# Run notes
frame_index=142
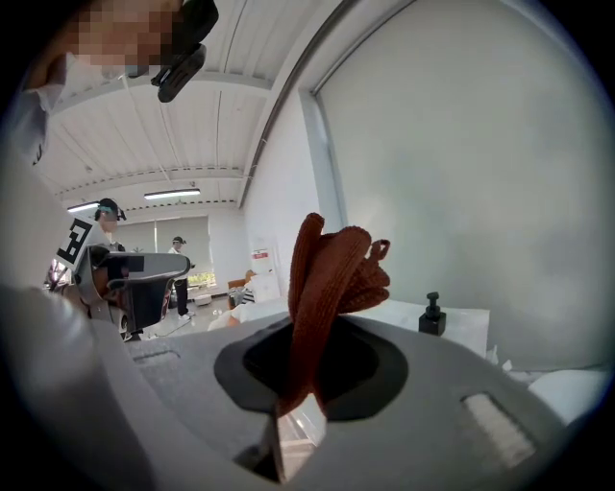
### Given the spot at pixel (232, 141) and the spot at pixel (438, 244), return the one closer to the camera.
the spot at pixel (438, 244)

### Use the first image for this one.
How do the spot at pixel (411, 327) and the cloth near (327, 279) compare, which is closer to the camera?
the cloth near (327, 279)

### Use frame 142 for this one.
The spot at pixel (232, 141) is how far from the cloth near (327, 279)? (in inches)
110.4 inches

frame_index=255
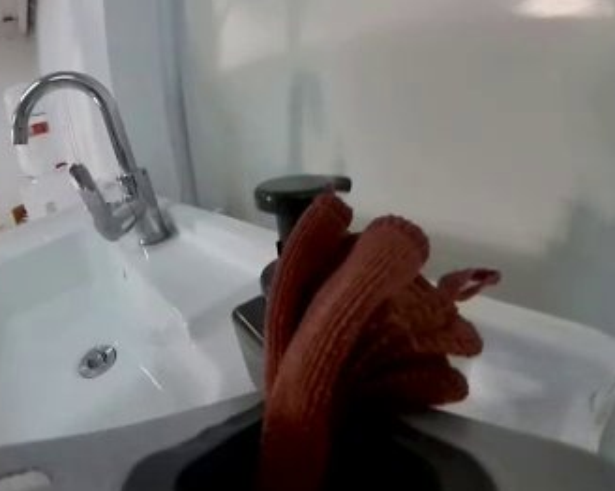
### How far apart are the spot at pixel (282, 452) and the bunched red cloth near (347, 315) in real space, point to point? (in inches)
1.8 inches

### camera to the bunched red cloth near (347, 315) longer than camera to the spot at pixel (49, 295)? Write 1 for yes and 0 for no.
0

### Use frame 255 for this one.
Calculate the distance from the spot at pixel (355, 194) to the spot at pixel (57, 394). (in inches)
21.3 inches

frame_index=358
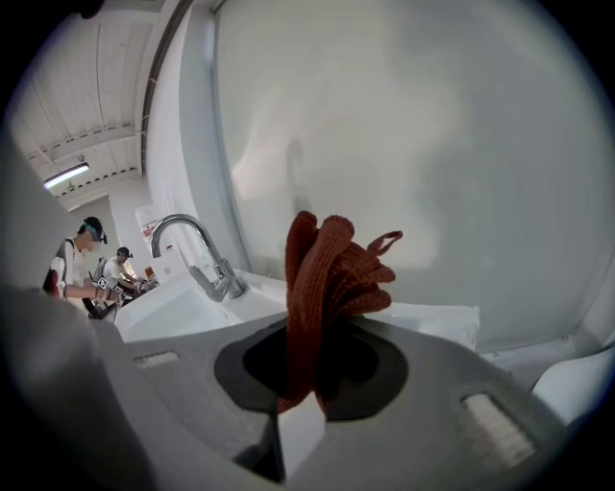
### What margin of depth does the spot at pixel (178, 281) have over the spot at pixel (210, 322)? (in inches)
4.3 inches

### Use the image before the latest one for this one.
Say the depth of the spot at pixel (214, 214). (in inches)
14.4 inches

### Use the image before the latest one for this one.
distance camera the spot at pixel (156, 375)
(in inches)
13.5 inches

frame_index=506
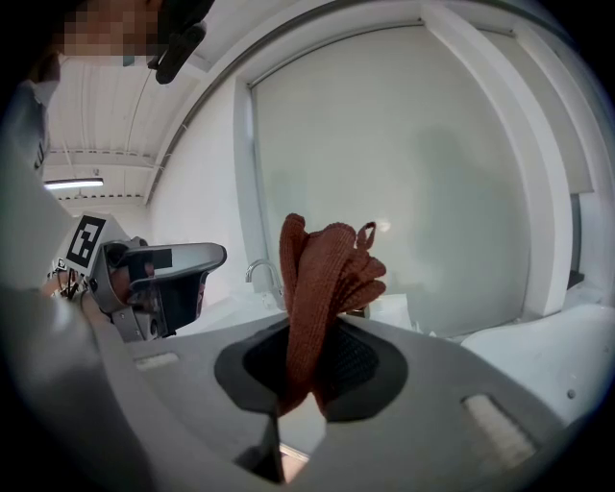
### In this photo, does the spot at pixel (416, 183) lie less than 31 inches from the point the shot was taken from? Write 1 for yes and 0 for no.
1

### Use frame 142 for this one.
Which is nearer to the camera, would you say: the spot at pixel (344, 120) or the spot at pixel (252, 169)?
the spot at pixel (344, 120)

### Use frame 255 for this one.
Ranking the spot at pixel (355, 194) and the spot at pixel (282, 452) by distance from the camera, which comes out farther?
the spot at pixel (355, 194)

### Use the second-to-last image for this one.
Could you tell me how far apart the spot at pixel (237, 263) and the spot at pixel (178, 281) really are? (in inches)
12.6 inches

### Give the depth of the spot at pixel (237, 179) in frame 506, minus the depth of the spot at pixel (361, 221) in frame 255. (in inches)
17.0 inches

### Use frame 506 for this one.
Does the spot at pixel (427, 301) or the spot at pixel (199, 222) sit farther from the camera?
the spot at pixel (199, 222)

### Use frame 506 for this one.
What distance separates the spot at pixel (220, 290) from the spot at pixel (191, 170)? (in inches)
48.3 inches

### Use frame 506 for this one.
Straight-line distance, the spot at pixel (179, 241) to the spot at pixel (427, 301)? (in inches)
88.9 inches

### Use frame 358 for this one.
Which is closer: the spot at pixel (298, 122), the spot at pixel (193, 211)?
the spot at pixel (298, 122)

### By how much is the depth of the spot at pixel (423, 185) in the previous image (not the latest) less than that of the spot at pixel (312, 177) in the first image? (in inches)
29.1 inches

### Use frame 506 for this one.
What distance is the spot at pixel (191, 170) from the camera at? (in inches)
45.5 inches

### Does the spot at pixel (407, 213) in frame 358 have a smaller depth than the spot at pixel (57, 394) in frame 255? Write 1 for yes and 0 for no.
1

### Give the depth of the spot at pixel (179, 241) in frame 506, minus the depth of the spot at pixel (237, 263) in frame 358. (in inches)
27.7 inches

